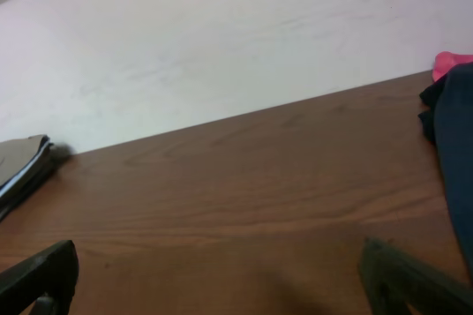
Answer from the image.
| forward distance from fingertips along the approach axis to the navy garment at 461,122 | 25.3 centimetres |
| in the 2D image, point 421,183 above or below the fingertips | Above |
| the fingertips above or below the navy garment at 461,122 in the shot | Below |
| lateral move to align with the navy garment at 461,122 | Right 28.8 centimetres |
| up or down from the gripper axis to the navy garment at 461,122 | Down |
